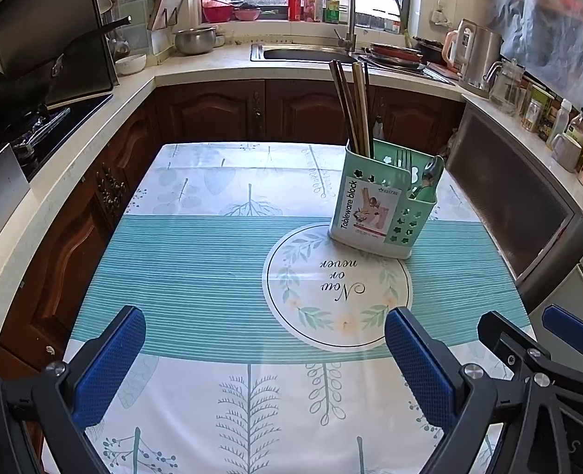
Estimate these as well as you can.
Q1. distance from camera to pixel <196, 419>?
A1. It's roughly 23 centimetres from the lens.

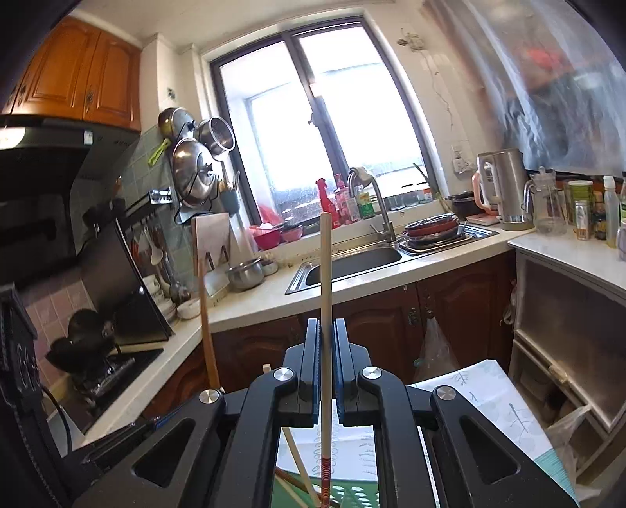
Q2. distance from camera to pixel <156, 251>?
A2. It's roughly 85 centimetres from the lens.

